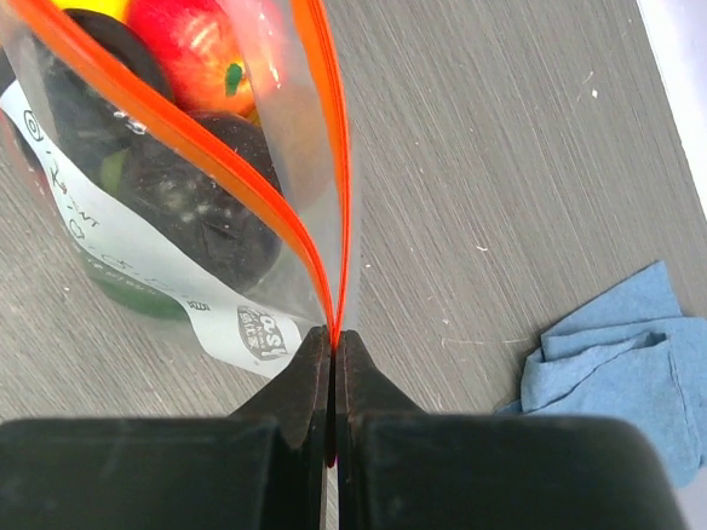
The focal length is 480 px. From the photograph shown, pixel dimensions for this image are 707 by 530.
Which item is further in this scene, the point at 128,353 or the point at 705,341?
the point at 705,341

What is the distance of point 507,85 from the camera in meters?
0.431

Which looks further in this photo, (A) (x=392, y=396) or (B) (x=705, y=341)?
(B) (x=705, y=341)

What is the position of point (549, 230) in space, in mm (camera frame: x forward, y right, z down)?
(453, 184, -32)

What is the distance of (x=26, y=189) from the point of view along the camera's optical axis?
0.269m

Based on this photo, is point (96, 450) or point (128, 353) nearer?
point (96, 450)

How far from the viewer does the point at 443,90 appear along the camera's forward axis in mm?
400

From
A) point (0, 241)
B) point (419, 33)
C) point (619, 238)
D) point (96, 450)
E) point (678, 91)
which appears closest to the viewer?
point (96, 450)

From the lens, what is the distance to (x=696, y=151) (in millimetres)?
556

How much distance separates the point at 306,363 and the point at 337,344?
0.018 metres

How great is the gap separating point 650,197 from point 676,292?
0.374 ft

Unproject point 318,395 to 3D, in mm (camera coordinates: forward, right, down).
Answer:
(90, -7, 25)

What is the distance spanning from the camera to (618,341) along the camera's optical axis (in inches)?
18.44

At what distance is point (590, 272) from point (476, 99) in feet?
0.686

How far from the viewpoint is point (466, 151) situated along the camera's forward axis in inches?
16.15

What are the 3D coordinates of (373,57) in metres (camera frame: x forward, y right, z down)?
(0.370, 0.015, -0.160)

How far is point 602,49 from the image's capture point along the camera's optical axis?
48.5 cm

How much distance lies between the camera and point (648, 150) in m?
0.518

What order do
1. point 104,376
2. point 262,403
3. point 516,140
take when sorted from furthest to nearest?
point 516,140
point 104,376
point 262,403

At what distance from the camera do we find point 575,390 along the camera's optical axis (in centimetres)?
42.5

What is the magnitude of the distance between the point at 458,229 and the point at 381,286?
0.287 ft

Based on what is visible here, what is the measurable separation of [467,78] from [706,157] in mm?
346

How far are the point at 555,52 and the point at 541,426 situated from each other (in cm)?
50.4
